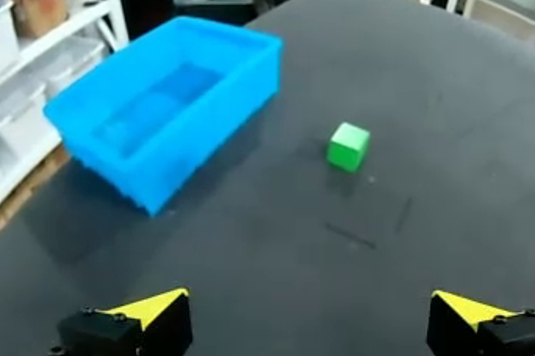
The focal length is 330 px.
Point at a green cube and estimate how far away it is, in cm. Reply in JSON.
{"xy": [349, 142], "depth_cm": 30.5}
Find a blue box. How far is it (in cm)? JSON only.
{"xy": [150, 113], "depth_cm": 35.5}
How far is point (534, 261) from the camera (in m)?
0.263
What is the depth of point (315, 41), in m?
0.500
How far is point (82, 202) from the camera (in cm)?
27.1
